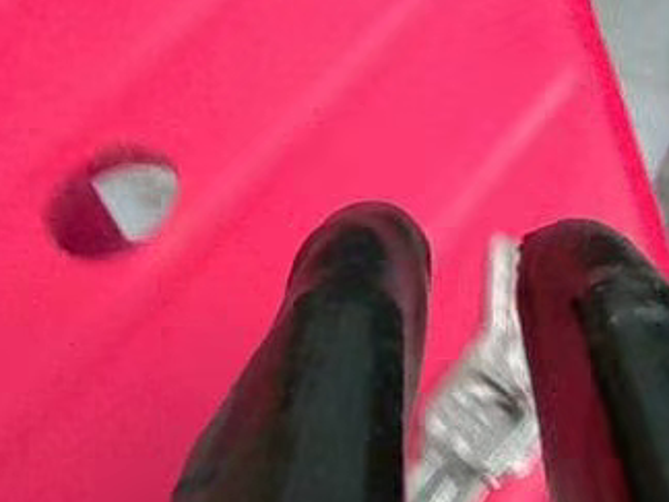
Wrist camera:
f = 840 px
<question>Is the point at 659,362 nearer to the camera than the point at 7,242, or the other way round? Tell me briefly.</question>
<answer>the point at 659,362</answer>
<question>Is the point at 599,377 nearer to the camera than the point at 513,46, or the other way round? Tell me briefly.</question>
<answer>the point at 599,377</answer>
<question>What's the range from the camera to the point at 459,257? Tell me briefly.</question>
<answer>About 0.196 metres.</answer>
<question>Does the gap between the lens and the point at 329,195 exceed 0.15 metres?</question>
<answer>Yes</answer>
<question>From this vantage point, how far off is the point at 517,215? Tell me briefly.</question>
<answer>Somewhere near 0.200 metres.</answer>
<question>how far is it the point at 329,195 to the point at 517,215
Tell me briefly.</question>
<answer>Roughly 0.047 metres in a straight line.</answer>
